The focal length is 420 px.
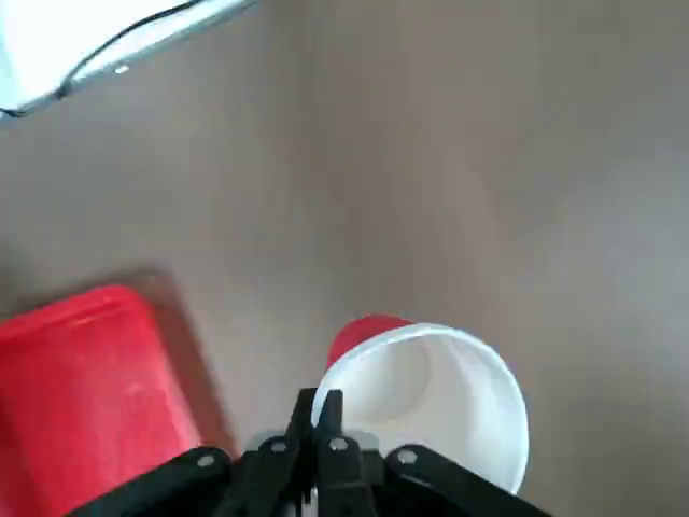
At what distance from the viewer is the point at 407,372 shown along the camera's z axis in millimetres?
190

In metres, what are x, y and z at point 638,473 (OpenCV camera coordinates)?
(0.252, 0.183, 0.356)

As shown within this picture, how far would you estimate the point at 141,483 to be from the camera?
9.5cm

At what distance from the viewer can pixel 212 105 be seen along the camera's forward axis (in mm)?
378

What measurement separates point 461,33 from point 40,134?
41.0cm

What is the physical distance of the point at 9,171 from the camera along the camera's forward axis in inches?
16.71

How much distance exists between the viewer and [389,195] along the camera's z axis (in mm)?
362

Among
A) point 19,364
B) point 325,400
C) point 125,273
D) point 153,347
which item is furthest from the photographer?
point 19,364

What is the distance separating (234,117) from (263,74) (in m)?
0.05

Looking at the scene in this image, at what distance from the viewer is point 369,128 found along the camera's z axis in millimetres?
357

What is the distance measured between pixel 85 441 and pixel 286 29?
467 millimetres

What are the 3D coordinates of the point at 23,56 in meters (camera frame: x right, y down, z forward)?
(-0.317, -0.200, 0.407)

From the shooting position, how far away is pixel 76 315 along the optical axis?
405 mm

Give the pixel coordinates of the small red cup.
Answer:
(360, 335)

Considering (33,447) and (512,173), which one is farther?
(33,447)

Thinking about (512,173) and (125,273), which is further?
(125,273)

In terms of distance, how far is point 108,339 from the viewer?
1.401 ft

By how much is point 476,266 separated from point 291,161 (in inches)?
7.35
